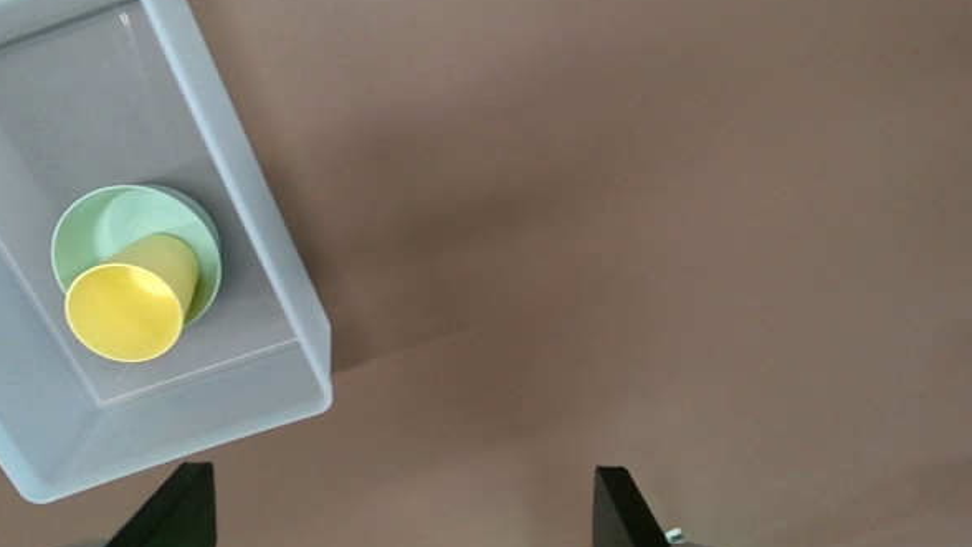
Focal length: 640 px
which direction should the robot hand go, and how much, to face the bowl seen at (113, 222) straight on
left 25.7cm; up 4.1cm

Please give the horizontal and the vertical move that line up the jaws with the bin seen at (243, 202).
left 12.1cm; up 6.0cm

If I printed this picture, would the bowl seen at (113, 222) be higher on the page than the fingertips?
yes

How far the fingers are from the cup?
roughly 36.5cm

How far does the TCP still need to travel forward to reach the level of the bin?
roughly 25.3cm

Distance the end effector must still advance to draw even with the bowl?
roughly 34.7cm

